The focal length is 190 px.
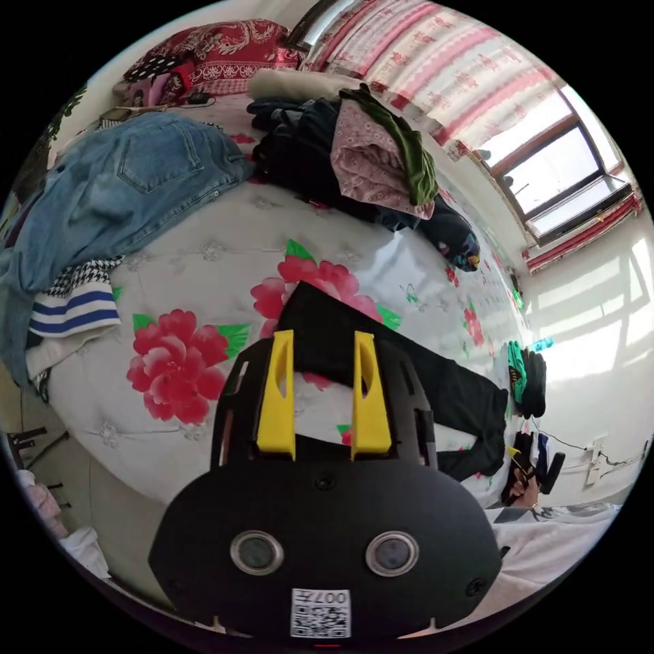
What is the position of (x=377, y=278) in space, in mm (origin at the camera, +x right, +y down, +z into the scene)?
(89, -100, 343)

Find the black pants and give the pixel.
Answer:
(436, 388)

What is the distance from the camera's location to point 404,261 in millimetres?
407

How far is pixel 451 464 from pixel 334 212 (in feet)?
1.969

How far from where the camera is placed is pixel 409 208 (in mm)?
298

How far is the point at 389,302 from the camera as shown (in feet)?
1.109

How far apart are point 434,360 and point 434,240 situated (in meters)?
0.400

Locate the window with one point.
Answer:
(565, 177)

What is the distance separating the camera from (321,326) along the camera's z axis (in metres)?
0.257

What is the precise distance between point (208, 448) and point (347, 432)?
0.566 feet

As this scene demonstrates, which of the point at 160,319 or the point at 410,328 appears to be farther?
the point at 410,328

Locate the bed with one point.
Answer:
(204, 272)

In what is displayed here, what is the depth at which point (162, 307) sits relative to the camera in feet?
0.580

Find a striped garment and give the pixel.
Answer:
[71, 310]

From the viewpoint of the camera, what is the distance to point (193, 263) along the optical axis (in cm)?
20.5

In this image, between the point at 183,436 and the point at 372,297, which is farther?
the point at 372,297

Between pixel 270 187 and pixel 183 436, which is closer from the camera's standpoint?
pixel 183 436

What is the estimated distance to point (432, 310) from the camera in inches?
15.81

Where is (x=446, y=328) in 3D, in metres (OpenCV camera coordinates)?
(0.282, -0.010, 0.413)

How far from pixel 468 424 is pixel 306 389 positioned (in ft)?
1.404

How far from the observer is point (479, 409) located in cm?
40.4

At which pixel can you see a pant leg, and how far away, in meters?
[320,327], 0.256 meters
